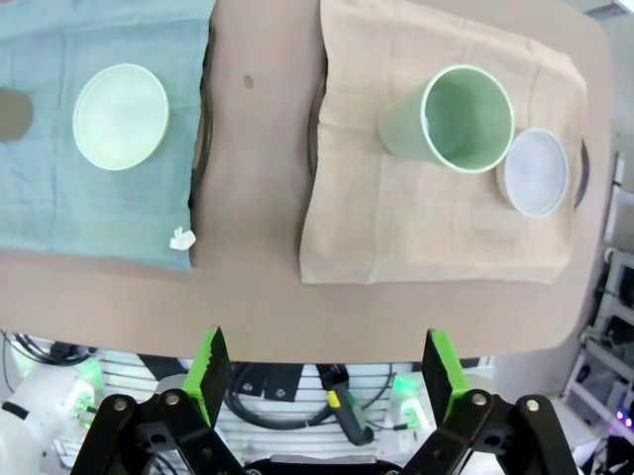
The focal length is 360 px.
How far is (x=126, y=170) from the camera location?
0.379m

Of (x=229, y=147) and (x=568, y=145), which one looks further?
(x=568, y=145)

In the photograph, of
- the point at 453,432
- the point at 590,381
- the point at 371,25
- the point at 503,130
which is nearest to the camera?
the point at 453,432

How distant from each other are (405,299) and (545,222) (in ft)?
0.791

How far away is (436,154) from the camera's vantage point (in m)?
0.261

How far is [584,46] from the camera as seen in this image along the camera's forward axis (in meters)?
0.413

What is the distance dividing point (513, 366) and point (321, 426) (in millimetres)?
1446

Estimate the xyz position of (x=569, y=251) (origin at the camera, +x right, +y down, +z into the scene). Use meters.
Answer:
(0.382, 0.011, 0.467)

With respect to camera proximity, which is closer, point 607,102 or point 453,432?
point 453,432

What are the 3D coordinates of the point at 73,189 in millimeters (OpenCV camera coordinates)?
(-311, -69, 372)

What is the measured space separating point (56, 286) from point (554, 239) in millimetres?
724

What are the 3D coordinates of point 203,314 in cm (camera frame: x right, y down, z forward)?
(-15.3, 8.9, 44.2)

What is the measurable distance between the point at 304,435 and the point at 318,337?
350mm

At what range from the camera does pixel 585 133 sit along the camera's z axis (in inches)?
17.69

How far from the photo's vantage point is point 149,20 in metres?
0.331

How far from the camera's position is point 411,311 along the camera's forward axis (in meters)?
0.480

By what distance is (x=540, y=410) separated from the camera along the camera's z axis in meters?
0.098

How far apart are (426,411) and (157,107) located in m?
0.669

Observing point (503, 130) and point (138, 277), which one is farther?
point (138, 277)

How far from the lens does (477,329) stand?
0.505 meters

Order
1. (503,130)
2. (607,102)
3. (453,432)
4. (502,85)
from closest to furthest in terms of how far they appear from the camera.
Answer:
(453,432) < (503,130) < (502,85) < (607,102)

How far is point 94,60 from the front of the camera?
338mm

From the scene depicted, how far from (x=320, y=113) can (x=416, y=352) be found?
355mm
